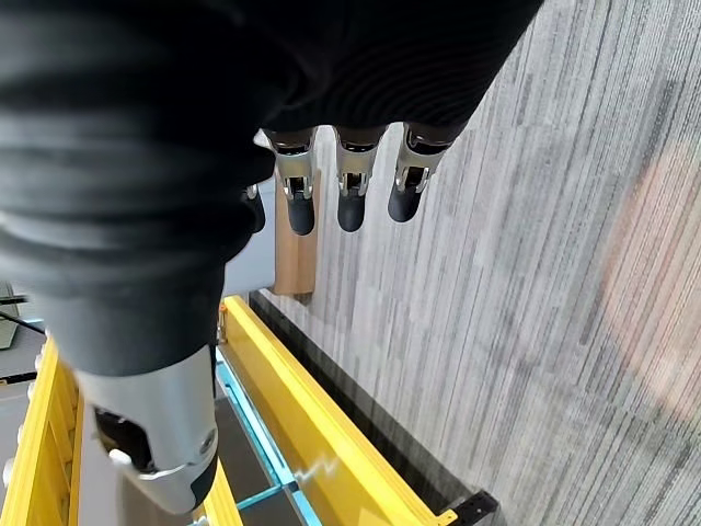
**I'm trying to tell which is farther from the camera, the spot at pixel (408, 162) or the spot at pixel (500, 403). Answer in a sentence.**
Of the spot at pixel (408, 162) and the spot at pixel (500, 403), the more remote from the camera is the spot at pixel (500, 403).

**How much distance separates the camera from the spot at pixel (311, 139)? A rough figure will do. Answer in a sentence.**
The spot at pixel (311, 139) appears at a camera distance of 14 centimeters.

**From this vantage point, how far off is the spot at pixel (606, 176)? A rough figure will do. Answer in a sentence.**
The range from the camera to the spot at pixel (606, 176) is 43 centimeters.

